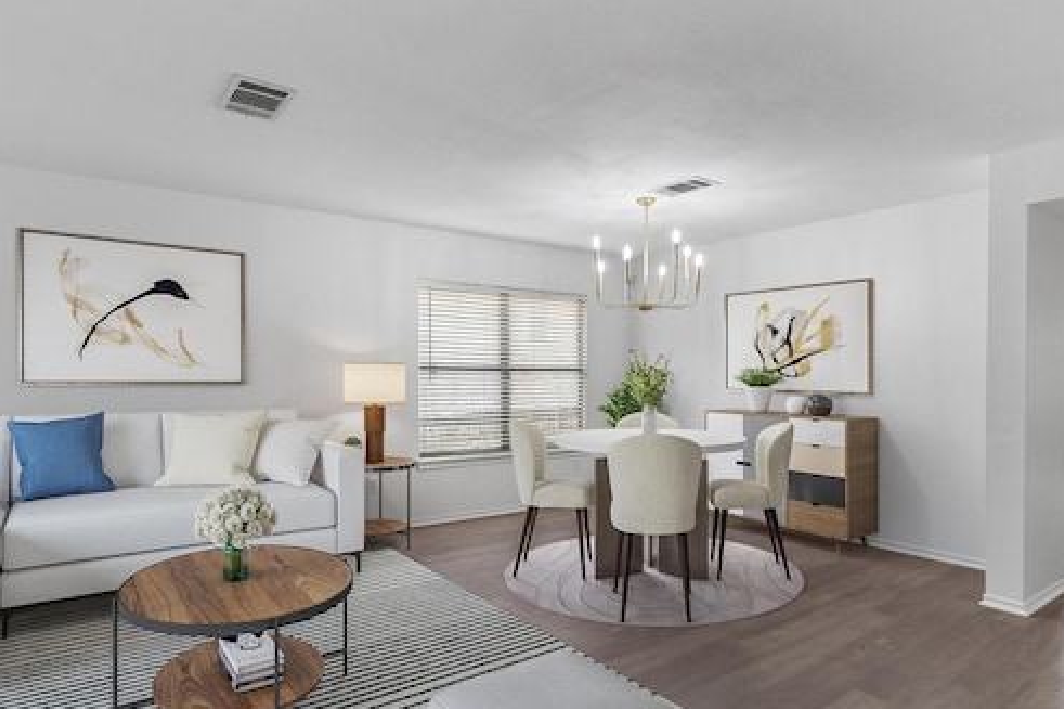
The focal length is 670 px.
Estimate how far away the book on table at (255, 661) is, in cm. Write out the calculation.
Edges: (223, 667), (284, 654)
True size ≈ 21.8 cm
Size in the image = √((284 − 223)² + (667 − 654)²) = 62 px
Depth = focal length × true size ÷ size in the image = 670 × 21.8 ÷ 62 = 235.6 cm
